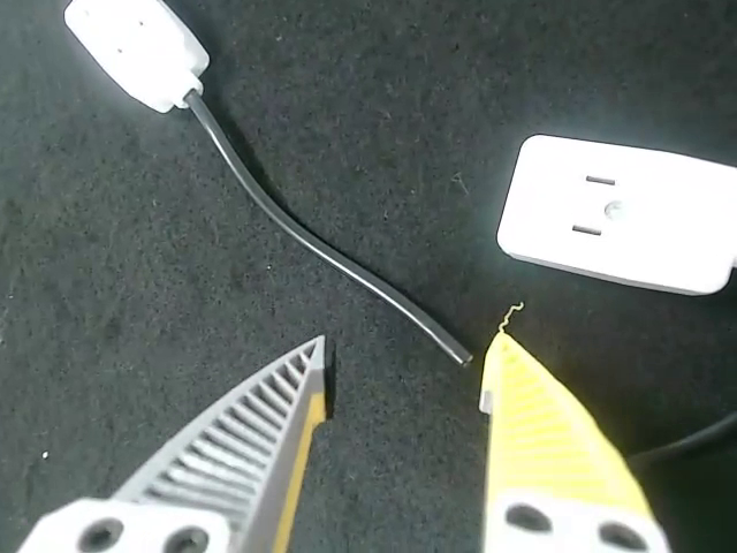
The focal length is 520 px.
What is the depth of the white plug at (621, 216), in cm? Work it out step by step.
Real size ≈ 3.2 cm
Edges: (610, 279), (634, 148)
Size in the image = √((634 - 610)² + (279 - 148)²) = 133 px
Distance = focal length × real size / size in the image = 520 × 3.2 / 133 = 12.5 cm
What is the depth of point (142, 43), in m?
0.174
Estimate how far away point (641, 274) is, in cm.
12.5
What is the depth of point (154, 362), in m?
0.182
